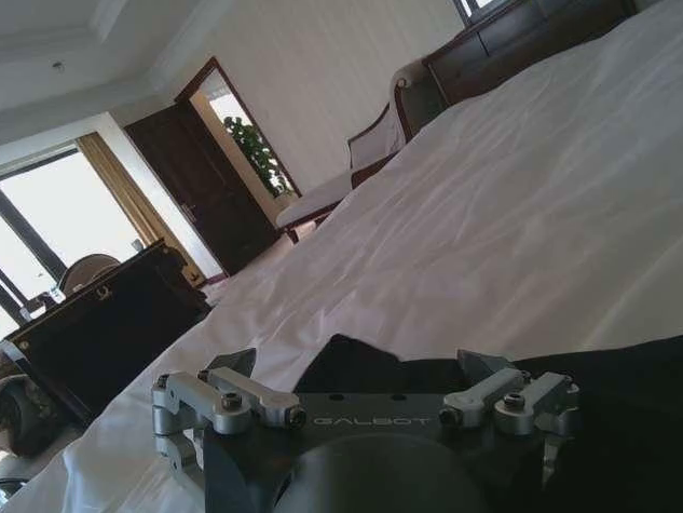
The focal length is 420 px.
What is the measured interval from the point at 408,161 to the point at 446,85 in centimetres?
212.9

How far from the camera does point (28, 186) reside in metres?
4.503

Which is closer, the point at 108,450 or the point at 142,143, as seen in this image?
the point at 108,450

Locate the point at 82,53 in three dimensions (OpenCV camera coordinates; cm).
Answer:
(-221.6, -173.9, 358.0)

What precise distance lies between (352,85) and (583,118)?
3490 millimetres

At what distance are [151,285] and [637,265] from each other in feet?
10.924

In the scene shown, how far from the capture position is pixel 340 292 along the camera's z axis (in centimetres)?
54.0

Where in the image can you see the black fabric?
[623, 399]

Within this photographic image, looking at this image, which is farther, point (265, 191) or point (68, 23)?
point (265, 191)

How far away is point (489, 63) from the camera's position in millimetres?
2762

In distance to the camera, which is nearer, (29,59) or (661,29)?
(661,29)

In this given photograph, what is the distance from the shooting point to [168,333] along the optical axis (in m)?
3.156

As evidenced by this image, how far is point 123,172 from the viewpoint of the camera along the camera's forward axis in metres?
4.787

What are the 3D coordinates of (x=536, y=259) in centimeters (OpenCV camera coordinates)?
(16.1, 0.3, 35.0)

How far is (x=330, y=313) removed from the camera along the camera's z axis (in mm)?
487

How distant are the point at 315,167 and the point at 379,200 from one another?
3.731m

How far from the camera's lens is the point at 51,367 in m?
2.435

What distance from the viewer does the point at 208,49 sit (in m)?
4.355
